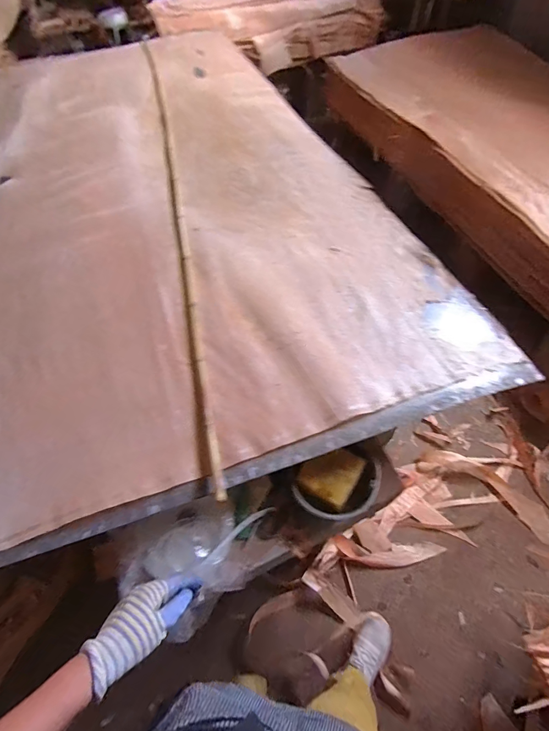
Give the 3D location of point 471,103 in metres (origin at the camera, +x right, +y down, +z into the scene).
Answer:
(1.119, -1.492, 2.025)

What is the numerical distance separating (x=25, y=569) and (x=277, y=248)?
1337 mm

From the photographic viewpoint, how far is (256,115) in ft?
4.539

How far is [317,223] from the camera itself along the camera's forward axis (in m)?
1.032

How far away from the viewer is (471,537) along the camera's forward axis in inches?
49.30

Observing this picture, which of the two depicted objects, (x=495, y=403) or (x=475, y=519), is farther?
(x=495, y=403)

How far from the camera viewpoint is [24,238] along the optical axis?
101.2 centimetres

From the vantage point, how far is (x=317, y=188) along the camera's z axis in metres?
1.112

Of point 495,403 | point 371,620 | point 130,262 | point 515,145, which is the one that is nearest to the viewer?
point 130,262

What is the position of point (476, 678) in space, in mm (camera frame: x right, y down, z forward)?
(597, 926, 1051)

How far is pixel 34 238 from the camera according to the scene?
1.029m

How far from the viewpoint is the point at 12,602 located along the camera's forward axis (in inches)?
45.99

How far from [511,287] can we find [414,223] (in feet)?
2.365

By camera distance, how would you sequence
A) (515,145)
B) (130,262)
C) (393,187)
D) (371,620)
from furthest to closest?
1. (393,187)
2. (515,145)
3. (371,620)
4. (130,262)

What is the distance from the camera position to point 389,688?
1044 millimetres

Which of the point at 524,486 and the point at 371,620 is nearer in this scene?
the point at 371,620

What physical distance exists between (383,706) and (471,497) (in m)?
0.707

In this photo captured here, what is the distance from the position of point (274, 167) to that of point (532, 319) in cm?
133.2

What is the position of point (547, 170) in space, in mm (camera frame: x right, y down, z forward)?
(1232, -880, 1604)

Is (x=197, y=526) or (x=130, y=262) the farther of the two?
(x=130, y=262)

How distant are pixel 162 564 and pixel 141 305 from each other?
571 mm

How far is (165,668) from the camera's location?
1.061 metres

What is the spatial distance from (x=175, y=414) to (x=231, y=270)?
40.5cm
